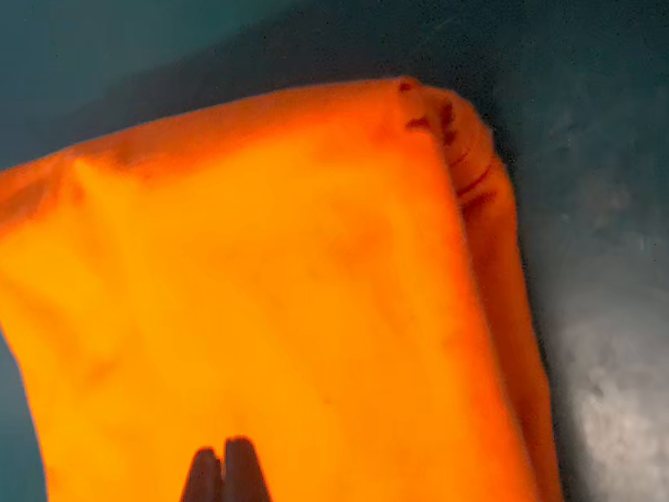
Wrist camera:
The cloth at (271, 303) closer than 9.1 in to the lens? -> Yes
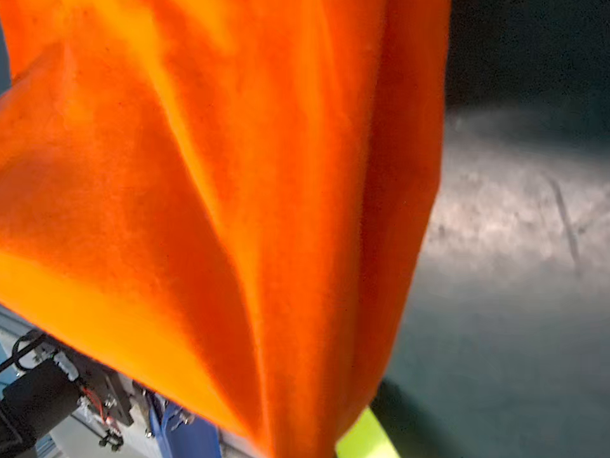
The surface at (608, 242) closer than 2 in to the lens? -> No
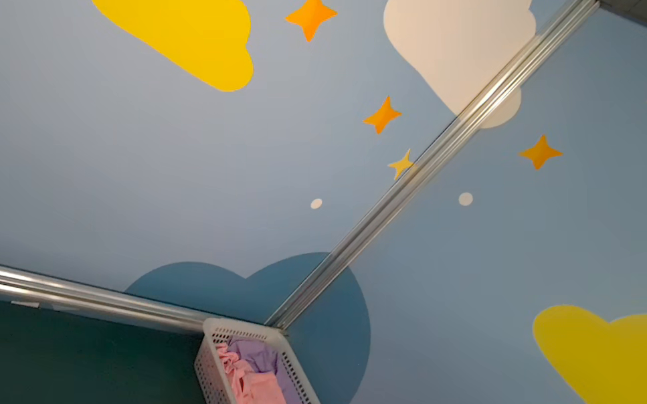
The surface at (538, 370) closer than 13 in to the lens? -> No
